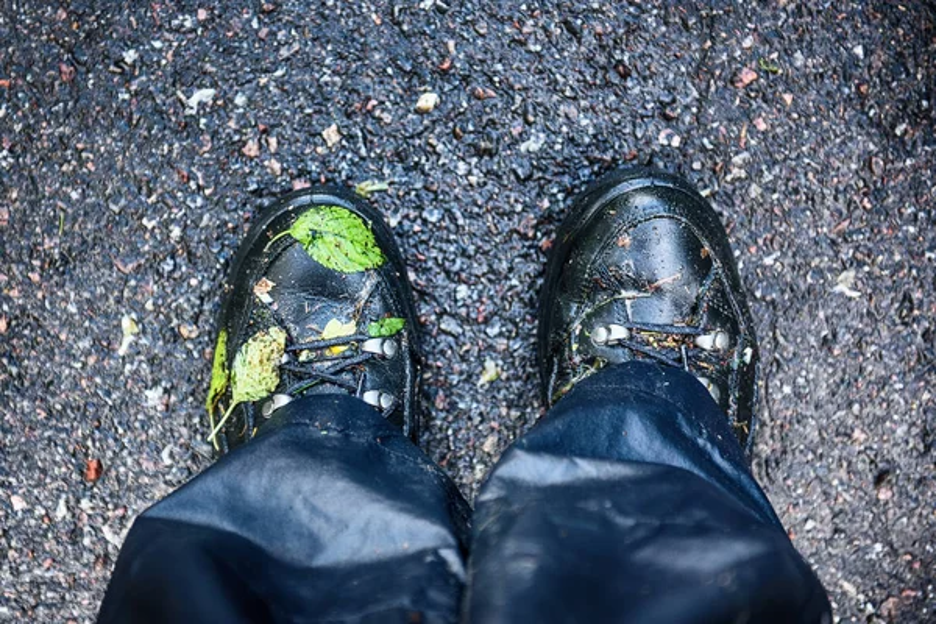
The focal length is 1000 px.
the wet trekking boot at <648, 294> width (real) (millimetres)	126
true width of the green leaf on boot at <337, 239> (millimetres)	32
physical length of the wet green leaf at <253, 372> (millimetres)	70
